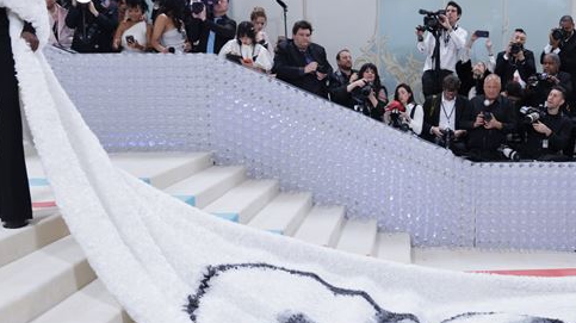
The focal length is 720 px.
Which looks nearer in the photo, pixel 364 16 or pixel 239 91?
pixel 239 91

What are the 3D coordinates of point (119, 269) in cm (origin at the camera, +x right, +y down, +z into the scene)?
(-57, 37, 255)

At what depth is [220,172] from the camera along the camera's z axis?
17.2 feet

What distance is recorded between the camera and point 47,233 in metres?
3.00

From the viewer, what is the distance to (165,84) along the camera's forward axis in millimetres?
5570

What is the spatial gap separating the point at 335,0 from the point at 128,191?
6.70 metres

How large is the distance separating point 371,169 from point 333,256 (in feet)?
6.66

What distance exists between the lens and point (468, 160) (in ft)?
17.7

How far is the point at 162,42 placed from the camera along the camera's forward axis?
6.17 m

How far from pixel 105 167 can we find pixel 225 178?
2028 millimetres

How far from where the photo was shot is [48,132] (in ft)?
9.25

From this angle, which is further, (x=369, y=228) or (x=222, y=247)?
(x=369, y=228)

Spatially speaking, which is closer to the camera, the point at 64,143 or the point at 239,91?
the point at 64,143

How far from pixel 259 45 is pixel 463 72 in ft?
6.75

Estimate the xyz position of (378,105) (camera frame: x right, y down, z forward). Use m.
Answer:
(0.81, -0.50, 6.41)

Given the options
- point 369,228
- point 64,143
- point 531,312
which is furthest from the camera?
point 369,228

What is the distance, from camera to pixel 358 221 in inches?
216

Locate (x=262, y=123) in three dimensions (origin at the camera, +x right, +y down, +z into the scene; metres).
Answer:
(-0.18, -0.29, 5.54)

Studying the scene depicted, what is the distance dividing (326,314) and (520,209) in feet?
9.61

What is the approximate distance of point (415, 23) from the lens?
9.16 meters

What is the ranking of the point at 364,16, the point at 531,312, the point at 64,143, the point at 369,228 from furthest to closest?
the point at 364,16, the point at 369,228, the point at 531,312, the point at 64,143

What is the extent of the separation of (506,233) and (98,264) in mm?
3671

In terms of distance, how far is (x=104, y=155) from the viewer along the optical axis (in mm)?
3053
